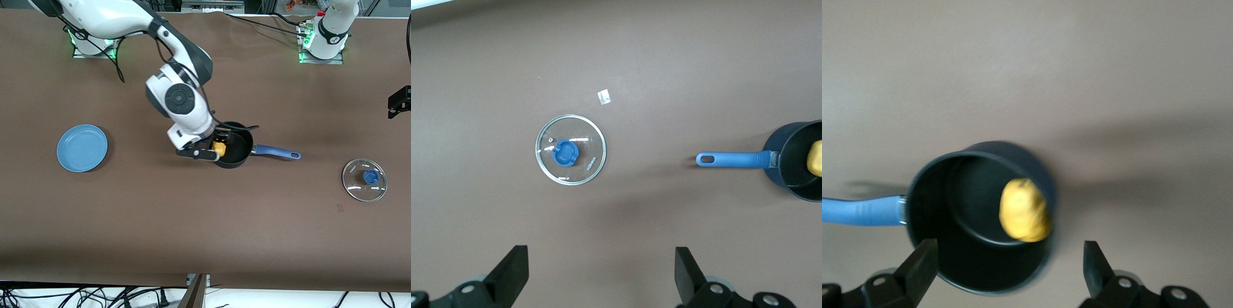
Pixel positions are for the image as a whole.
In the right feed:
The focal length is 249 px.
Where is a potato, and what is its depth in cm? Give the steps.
Position in the image: (1024, 210)
Edges: (1015, 178), (1030, 242)
Span in the image = √((1030 - 1015)² + (242 - 178)²) = 66 px
Physical span ≈ 7.7 cm
Distance from the camera = focal length · physical span / span in the image = 249 · 7.7 / 66 = 29.1 cm
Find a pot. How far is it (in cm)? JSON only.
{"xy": [961, 218], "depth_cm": 35.0}
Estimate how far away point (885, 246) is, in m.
0.410
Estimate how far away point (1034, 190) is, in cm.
27.6
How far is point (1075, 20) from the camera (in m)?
0.272
